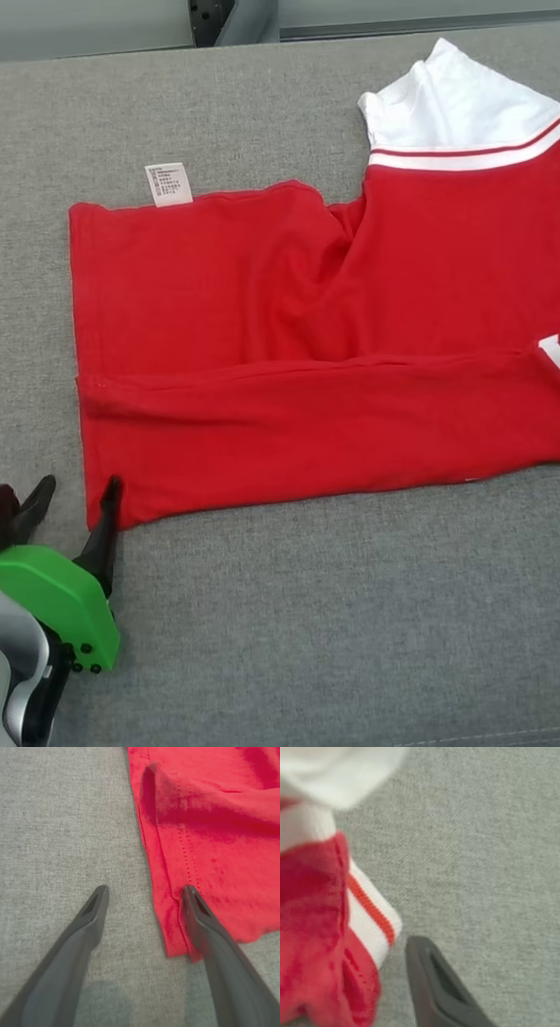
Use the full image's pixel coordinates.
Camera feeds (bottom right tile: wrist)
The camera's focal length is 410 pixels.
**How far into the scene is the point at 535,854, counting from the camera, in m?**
approx. 0.165 metres

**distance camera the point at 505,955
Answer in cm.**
approx. 13.2 centimetres

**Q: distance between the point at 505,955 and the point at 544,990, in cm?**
approx. 1.5 centimetres

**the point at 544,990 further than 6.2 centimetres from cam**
yes

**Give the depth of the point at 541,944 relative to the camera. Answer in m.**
approx. 0.141 metres

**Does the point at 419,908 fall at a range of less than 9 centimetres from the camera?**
no

